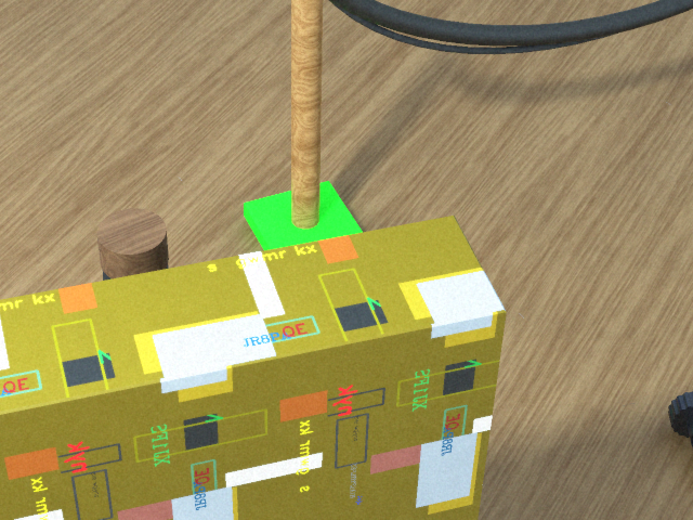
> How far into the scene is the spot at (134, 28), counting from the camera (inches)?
45.6 inches
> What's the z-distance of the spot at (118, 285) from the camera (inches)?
21.5 inches
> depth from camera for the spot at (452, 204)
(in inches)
39.9 inches
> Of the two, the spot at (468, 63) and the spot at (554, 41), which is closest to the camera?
the spot at (554, 41)
